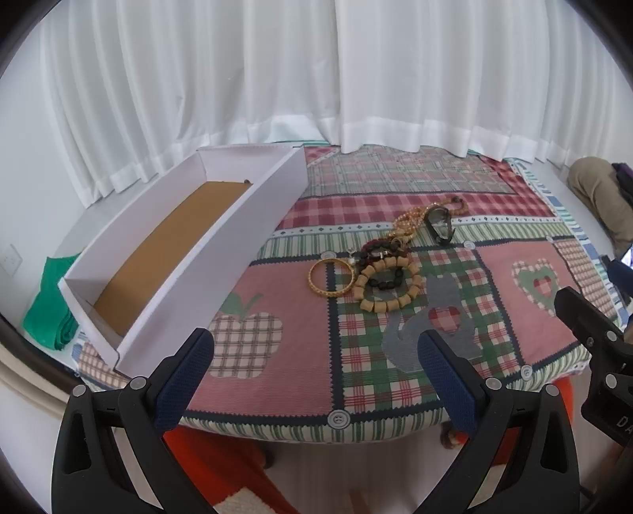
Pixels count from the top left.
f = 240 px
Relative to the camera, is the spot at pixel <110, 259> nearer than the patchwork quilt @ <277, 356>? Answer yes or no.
No
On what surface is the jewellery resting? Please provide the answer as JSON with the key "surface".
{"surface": "patchwork cloth on a table"}
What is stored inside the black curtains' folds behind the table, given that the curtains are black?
The curtains are white, and nothing is visible in their folds.
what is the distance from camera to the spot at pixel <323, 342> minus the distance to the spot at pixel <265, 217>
Approximately -10.7cm
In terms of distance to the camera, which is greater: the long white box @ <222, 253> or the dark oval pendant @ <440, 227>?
The dark oval pendant
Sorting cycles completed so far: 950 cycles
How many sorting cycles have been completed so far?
A total of 950 cycles have been completed so far.
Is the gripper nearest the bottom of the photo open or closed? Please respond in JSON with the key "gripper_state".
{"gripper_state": "open"}
